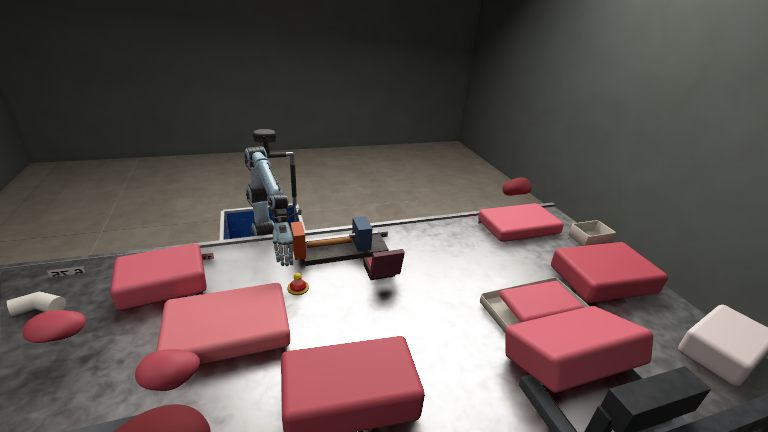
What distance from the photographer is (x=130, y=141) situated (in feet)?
16.988

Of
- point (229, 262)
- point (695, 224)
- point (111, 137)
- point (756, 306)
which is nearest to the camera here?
point (229, 262)

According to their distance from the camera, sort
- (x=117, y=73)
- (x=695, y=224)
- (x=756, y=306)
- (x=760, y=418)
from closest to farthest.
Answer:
(x=760, y=418), (x=756, y=306), (x=695, y=224), (x=117, y=73)

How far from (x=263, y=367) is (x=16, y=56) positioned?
5162 mm

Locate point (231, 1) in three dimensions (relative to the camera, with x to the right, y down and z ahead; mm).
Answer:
(-1839, -2587, 4769)

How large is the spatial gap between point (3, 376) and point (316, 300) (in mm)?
1188

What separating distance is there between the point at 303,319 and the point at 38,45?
4955 mm

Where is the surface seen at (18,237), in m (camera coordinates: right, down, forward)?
(-3.332, 0.196, 3.604)

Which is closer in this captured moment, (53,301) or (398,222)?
(53,301)

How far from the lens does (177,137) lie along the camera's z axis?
5.333 m

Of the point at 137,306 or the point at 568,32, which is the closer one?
the point at 137,306

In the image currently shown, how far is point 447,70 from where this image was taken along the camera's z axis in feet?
19.902

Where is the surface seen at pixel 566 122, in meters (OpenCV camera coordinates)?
(2.039, -1.045, 4.419)

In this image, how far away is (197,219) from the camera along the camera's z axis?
406.5cm

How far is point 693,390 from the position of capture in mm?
1213

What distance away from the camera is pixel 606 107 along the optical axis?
153.87 inches

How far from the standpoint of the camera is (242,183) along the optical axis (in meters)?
4.838

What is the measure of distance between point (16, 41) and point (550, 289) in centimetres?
586.5

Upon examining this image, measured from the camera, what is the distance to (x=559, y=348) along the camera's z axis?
1462 millimetres

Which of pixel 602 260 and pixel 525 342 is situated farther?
pixel 602 260

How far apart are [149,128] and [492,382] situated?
209.93 inches

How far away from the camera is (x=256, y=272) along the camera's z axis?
2076mm

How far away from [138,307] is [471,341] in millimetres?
1518
